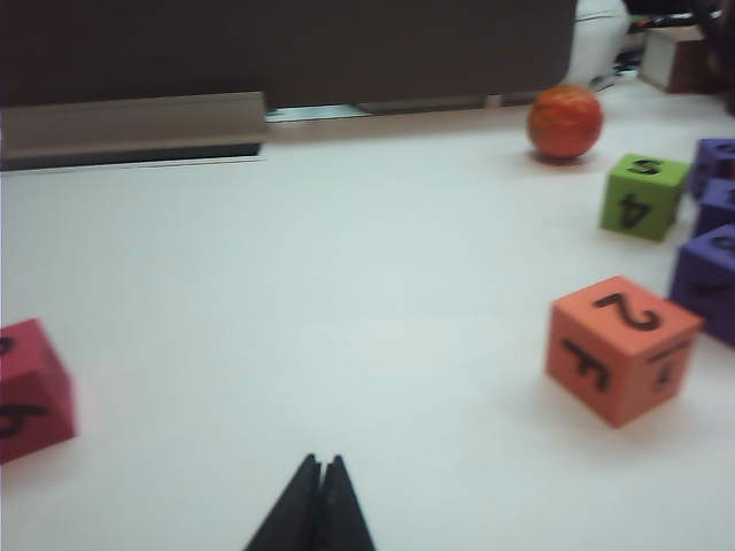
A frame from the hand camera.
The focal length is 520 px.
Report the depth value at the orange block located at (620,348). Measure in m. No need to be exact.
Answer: ~0.24 metres
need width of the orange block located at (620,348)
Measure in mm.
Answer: ~78 millimetres
